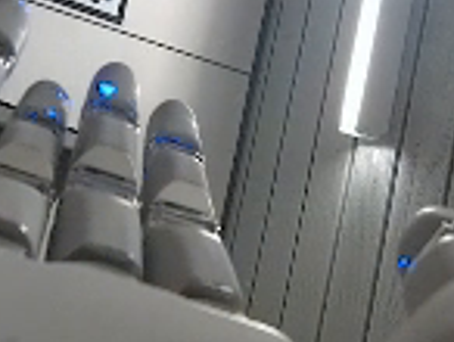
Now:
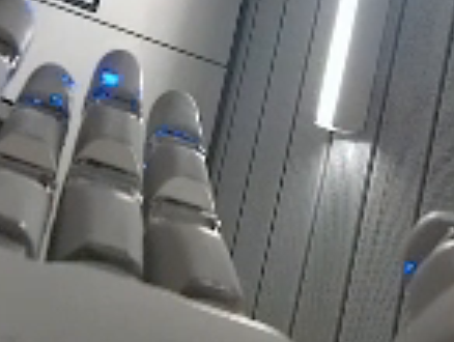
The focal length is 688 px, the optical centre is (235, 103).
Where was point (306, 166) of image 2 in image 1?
[330, 171]
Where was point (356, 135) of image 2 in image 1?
[380, 140]
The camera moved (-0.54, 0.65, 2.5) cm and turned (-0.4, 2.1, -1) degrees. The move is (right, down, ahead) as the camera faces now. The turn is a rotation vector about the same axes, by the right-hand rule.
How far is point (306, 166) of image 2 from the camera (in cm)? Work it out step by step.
Same point in image 1: (330, 171)
Lens distortion: small, but non-square pixels can throw off triangulation
Depth by eye ≈ 218.9 cm
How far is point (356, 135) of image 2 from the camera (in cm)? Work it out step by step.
Same point in image 1: (380, 140)
Lens distortion: small
Without the rotation = (380, 140) rotated by (0.4, -2.1, 1) degrees = (353, 137)
Parallax in x = 353 - 356 = -3 px, too small to triangulate
Depth by eye ≈ 203.4 cm
